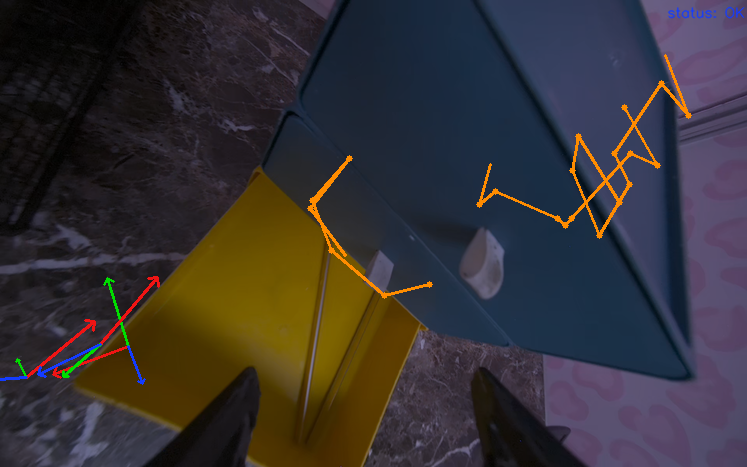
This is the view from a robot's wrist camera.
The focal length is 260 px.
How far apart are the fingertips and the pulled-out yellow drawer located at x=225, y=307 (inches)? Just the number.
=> 6.6
